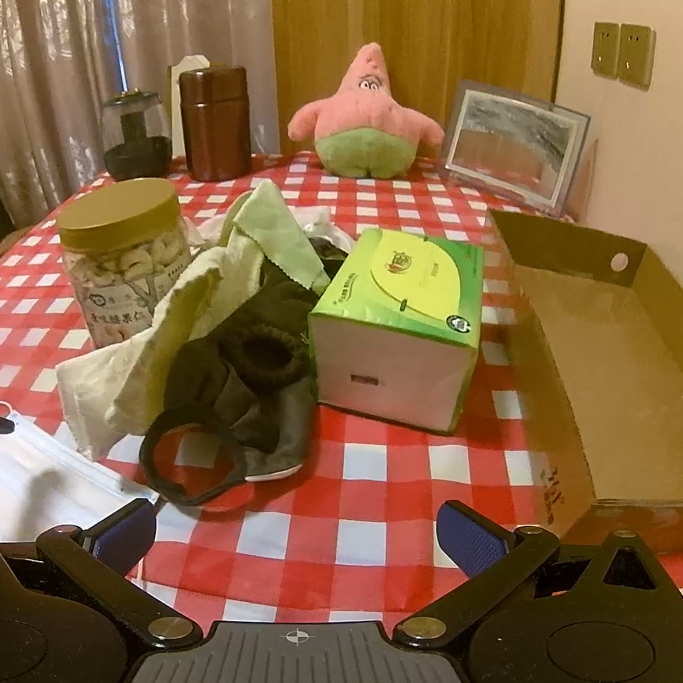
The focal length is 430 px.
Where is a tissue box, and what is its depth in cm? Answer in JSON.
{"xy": [395, 327], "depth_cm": 22.5}
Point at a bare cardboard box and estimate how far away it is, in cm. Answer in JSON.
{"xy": [642, 415], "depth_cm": 26.7}
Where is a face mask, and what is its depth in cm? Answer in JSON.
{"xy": [23, 483], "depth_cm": 25.8}
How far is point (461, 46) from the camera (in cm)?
49.9
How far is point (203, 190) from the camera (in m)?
0.600
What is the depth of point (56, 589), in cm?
6.9
